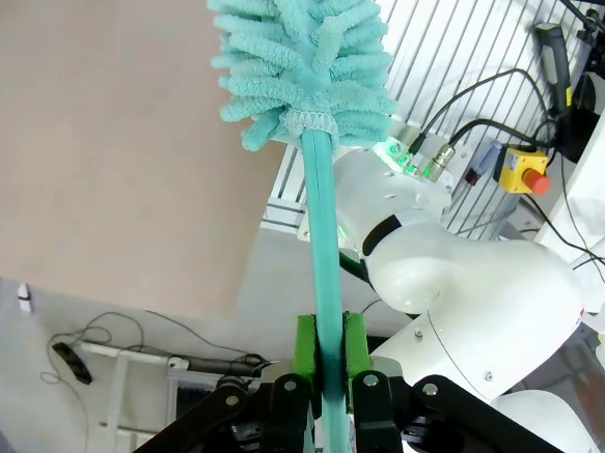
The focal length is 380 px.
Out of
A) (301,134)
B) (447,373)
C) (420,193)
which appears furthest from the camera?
(420,193)

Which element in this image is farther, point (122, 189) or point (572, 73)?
point (572, 73)

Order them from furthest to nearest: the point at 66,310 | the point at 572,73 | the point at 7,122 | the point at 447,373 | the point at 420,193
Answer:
the point at 66,310
the point at 572,73
the point at 420,193
the point at 7,122
the point at 447,373

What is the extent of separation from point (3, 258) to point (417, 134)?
2.105 ft

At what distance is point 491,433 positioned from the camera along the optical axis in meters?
0.077

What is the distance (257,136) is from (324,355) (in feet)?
0.266

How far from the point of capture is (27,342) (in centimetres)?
166.0

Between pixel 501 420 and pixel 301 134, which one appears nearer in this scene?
pixel 501 420

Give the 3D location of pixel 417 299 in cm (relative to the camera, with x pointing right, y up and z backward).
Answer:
(12.2, -7.7, -38.2)

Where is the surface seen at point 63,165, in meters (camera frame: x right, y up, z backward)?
(-0.270, 0.069, -0.363)

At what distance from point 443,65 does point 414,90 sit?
0.206 ft

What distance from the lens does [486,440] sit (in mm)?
76

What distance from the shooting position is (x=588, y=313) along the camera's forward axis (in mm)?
645

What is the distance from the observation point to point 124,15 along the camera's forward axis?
0.964ft

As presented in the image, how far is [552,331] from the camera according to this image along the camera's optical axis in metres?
0.253

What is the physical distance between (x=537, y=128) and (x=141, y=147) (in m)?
0.644

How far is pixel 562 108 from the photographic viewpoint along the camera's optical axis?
539 mm

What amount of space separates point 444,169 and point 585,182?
0.923 ft

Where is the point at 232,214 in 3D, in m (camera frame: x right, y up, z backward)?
(-0.082, 0.015, -0.438)

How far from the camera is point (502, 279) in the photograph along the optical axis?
27.6 cm

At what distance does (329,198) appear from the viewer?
0.127m

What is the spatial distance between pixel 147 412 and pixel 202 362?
65.9 cm

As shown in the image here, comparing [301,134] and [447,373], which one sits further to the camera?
[447,373]
